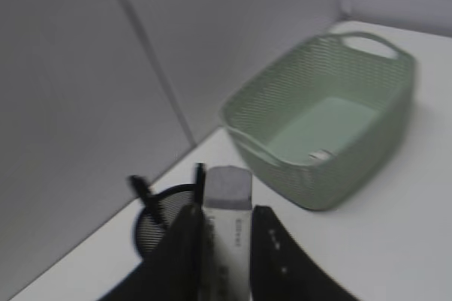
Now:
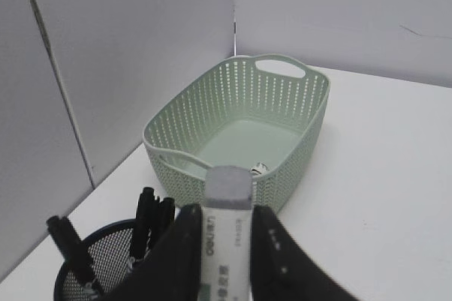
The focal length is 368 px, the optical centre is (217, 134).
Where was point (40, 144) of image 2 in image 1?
[147, 109]
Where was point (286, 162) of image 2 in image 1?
[343, 152]
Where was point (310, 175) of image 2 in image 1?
[393, 163]
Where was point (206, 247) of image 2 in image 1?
moved
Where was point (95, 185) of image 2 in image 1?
[196, 142]
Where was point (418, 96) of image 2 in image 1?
out of view
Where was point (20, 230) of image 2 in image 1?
[132, 172]
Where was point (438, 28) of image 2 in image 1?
out of view
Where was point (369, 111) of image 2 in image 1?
out of view
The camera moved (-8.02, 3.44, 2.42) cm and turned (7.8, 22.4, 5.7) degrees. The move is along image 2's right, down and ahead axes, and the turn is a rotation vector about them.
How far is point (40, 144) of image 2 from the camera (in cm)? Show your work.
In image 1: (147, 109)
Lens distortion: small
Corrected for the turn = (147, 109) rotated by (-7.8, -22.4, -5.7) degrees = (-24, 176)
Parallax in x = -24 - 40 = -64 px
Pixels from centre = -24 - 217 = -241 px
Depth = (focal length * move right - pixels from centre * move ahead) / parallax = (368 * (-8.02) - (-241) * 2.42) / (-64) = (-2951.36 - (-583.22)) / (-64) = -2368.14 / (-64) = 37.0 cm
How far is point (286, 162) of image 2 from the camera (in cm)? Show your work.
In image 1: (343, 152)
Lens distortion: small
Corrected for the turn = (343, 152) rotated by (-7.8, -22.4, -5.7) degrees = (199, 196)
Parallax in x = 199 - 286 = -87 px
Pixels from centre = 199 - 217 = -18 px
Depth = (focal length * move right - pixels from centre * move ahead) / parallax = (368 * (-8.02) - (-18) * 2.42) / (-87) = (-2951.36 - (-43.56)) / (-87) = -2907.8 / (-87) = 33.4 cm
